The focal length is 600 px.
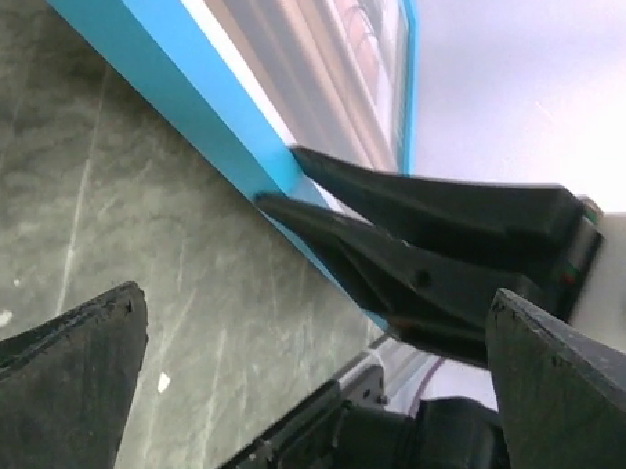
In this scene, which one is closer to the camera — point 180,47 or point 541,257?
point 180,47

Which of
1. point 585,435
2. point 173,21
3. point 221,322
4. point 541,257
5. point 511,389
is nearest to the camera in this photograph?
point 585,435

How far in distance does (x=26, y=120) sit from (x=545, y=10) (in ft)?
1.901

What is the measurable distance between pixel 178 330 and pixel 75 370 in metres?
0.237

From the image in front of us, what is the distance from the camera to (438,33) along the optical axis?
0.704 meters

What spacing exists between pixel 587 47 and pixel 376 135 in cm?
32.7

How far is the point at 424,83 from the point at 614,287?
0.560 m

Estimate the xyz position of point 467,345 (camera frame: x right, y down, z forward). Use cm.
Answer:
(6.4, 4.5, 24.2)

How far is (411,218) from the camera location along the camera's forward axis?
24.6 cm

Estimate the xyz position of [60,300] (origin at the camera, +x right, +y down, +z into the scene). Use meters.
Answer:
(-0.113, 0.029, 0.272)

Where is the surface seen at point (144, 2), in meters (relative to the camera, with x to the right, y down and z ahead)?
(-0.046, -0.064, 0.165)

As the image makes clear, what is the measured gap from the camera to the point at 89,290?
286mm

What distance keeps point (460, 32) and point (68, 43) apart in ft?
1.739

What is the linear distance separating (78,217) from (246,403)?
187mm

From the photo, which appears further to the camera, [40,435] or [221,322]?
[221,322]

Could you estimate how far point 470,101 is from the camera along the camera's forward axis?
0.699m

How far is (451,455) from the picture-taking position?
16.92 inches

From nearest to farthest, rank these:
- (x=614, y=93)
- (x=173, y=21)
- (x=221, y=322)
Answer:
(x=173, y=21) → (x=221, y=322) → (x=614, y=93)

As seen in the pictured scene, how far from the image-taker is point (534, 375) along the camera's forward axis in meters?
0.110

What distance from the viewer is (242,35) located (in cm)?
23.6

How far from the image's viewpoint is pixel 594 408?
3.28 inches

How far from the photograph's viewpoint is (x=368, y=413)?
0.500 m

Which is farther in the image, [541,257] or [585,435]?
[541,257]
